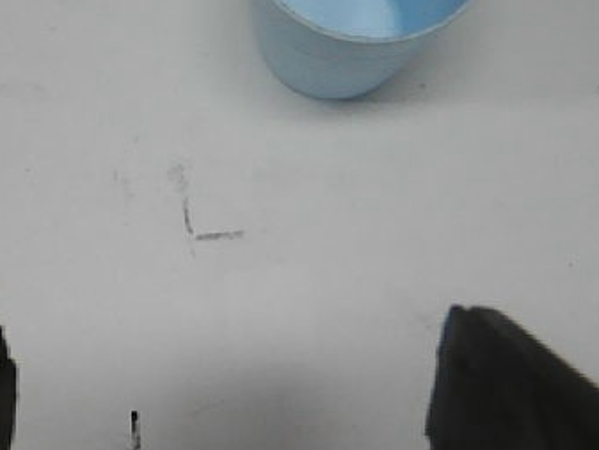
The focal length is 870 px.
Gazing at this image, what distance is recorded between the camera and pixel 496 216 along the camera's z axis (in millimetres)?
321

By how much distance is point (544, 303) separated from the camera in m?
0.316

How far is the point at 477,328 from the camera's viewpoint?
109 mm

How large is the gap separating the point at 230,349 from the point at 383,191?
3.10 inches

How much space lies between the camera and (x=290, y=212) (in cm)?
31.3

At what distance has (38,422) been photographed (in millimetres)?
290

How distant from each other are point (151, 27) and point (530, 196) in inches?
6.01

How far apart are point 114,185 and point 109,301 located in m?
0.041

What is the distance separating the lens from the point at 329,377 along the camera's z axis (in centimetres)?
30.3

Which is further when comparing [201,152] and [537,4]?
[537,4]

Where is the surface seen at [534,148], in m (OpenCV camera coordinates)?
(0.086, -0.028, 0.327)

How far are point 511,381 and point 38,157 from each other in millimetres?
242

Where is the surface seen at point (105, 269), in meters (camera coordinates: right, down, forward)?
(-0.068, 0.016, 0.302)

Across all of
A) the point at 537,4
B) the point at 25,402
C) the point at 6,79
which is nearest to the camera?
the point at 25,402

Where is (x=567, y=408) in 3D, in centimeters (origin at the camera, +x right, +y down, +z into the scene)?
(2.6, 1.8, 9.0)

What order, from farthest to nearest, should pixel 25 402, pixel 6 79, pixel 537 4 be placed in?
pixel 537 4
pixel 6 79
pixel 25 402

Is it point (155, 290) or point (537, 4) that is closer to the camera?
point (155, 290)

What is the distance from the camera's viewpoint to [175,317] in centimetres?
30.2

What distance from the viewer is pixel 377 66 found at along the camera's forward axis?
27.4cm

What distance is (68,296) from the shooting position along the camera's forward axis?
299 millimetres

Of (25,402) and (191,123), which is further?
(191,123)

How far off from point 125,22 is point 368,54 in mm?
110

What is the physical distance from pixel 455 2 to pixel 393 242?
8.8cm
